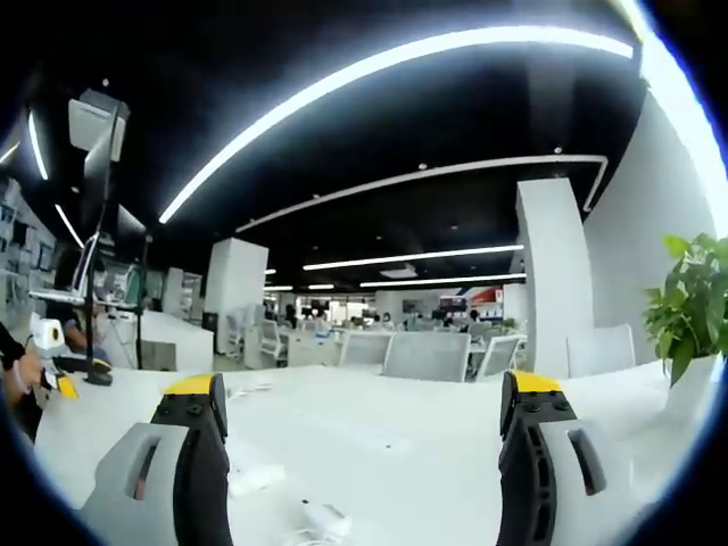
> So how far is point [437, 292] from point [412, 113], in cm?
365
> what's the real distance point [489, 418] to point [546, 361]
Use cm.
203
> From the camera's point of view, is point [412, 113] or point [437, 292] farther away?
point [437, 292]
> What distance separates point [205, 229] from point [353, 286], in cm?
347
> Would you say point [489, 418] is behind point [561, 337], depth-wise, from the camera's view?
No
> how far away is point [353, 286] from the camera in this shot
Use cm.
481
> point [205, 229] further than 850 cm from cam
No
